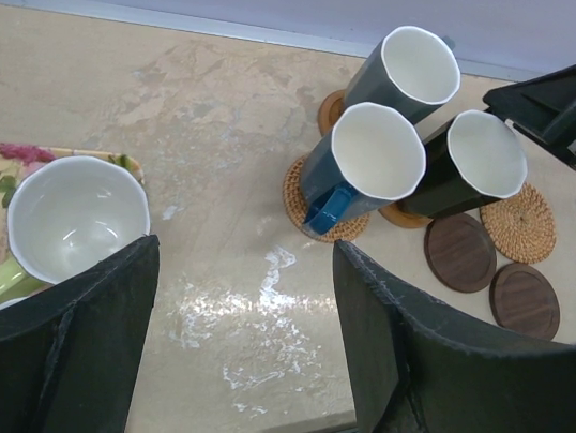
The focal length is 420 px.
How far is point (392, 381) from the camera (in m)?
0.08
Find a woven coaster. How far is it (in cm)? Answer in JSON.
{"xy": [519, 223], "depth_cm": 49.3}
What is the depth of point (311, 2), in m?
0.48
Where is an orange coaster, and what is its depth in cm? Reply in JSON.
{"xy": [331, 108], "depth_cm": 47.2}
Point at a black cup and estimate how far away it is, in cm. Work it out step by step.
Location: (476, 165)
Edge pixels: (444, 126), (470, 209)
Size in pixels = √((470 − 444)² + (209 − 126)²) = 87 px
Real size ≈ 7.9 cm
Distance from the camera = focal length × real size / size in pixels = 420 × 7.9 / 87 = 38.1 cm
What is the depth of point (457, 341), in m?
0.06
